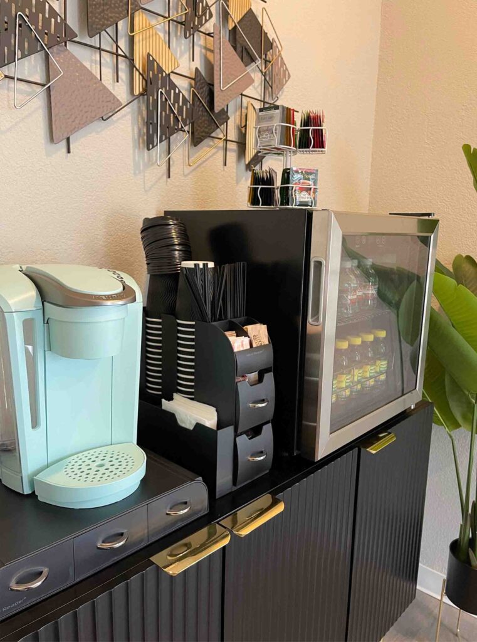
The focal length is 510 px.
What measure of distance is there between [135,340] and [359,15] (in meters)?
1.86

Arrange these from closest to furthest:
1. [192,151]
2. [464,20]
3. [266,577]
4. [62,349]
[62,349]
[266,577]
[192,151]
[464,20]

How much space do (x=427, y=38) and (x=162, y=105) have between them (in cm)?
133

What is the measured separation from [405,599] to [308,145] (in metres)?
1.60

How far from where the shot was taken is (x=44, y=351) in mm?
885

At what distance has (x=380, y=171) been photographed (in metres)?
2.30

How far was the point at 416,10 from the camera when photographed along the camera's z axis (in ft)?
6.93

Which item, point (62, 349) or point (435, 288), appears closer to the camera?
point (62, 349)

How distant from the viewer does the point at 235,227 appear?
4.20 feet

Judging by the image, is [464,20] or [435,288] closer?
[435,288]

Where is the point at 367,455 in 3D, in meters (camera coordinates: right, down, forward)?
(0.36, 0.37, 1.41)

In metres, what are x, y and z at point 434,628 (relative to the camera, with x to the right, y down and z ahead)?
(0.82, 1.29, 2.12)

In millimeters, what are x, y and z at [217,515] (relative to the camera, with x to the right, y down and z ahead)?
(-43, 393, 1021)

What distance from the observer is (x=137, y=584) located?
2.79ft

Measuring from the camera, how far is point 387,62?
2223 millimetres

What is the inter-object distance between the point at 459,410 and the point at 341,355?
2.33 feet

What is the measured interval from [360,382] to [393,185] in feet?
3.81

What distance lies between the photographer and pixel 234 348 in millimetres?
1073

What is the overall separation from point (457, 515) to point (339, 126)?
176 cm

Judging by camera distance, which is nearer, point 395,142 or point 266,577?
point 266,577

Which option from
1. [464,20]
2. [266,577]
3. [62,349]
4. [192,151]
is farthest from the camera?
[464,20]

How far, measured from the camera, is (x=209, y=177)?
1608 mm

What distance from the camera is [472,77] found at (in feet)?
6.52
